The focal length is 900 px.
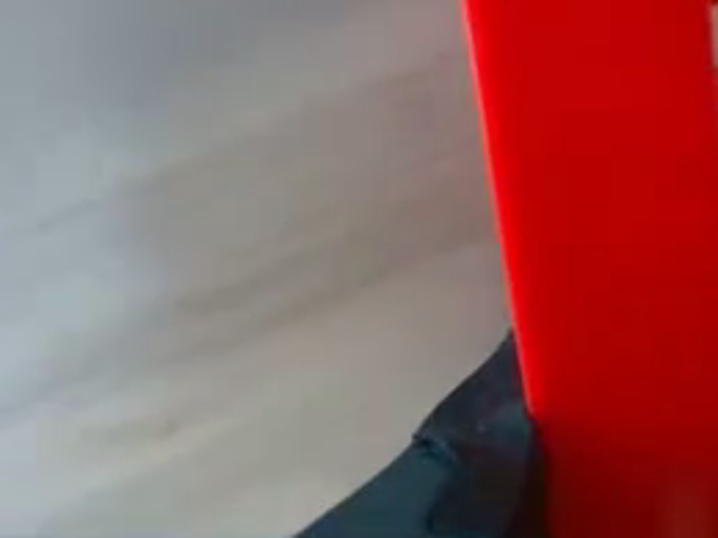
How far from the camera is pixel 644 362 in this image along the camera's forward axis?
0.247 ft

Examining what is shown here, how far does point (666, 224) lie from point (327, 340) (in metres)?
0.063

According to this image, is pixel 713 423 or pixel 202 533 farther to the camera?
pixel 202 533

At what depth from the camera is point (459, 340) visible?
12.3 centimetres

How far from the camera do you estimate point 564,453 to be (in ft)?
0.260

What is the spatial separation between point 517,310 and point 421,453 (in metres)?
0.014

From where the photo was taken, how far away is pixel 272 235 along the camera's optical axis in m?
0.123

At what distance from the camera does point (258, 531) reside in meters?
0.138

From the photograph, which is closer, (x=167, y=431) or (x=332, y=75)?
(x=332, y=75)

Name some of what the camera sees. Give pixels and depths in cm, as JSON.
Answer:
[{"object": "red block", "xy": [622, 211], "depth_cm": 7.3}]

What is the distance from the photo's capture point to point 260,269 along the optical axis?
0.125m

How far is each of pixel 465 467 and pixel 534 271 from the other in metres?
0.017

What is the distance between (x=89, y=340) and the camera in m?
0.133

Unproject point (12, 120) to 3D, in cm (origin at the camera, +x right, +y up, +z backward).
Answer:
(-4.3, 1.9, -12.6)

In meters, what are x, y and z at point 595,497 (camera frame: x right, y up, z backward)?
(0.021, -0.021, -0.079)

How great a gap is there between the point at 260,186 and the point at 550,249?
0.183ft

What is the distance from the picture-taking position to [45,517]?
5.67 inches
